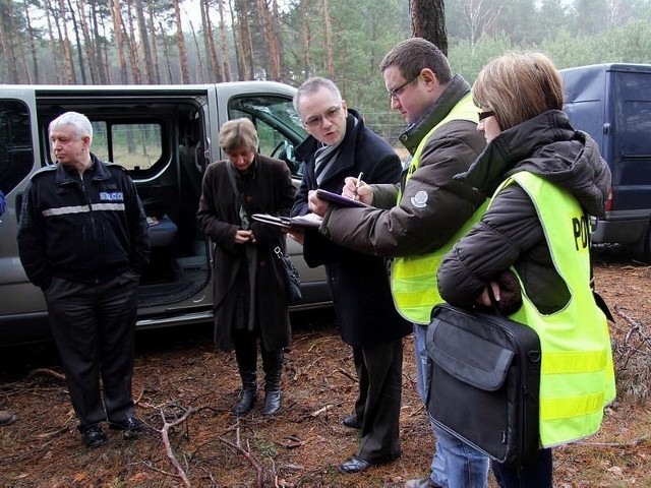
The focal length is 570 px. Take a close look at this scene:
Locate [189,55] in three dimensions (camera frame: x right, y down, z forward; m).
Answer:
(-12.81, -17.80, 53.50)

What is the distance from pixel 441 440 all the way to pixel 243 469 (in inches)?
51.3

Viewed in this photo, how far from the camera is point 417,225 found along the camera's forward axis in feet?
6.56

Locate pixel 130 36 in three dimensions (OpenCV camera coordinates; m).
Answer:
(-9.39, -10.03, 27.34)

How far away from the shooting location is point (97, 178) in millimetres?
3277

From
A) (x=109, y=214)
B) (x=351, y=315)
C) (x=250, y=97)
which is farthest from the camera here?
(x=250, y=97)

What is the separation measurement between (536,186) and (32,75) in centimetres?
5042

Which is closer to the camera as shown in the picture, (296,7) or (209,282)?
(209,282)

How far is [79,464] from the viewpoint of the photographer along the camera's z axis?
10.4 ft

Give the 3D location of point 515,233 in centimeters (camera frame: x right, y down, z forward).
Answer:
(53, -3, 158)

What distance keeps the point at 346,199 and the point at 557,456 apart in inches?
76.8

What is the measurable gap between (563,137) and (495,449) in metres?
0.93

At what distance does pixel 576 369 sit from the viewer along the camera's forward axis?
1.62 meters

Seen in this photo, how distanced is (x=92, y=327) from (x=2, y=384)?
5.03 feet

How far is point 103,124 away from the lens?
5641 mm

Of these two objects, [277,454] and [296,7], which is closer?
[277,454]

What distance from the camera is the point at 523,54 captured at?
5.63ft

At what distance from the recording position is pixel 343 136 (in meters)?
2.71

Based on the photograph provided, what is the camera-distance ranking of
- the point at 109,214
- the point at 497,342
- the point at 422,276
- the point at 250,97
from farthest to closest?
the point at 250,97 > the point at 109,214 > the point at 422,276 > the point at 497,342

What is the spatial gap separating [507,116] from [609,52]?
35729 millimetres

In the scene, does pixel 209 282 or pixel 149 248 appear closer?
pixel 149 248

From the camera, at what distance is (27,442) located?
3457 mm

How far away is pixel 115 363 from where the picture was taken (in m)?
3.47
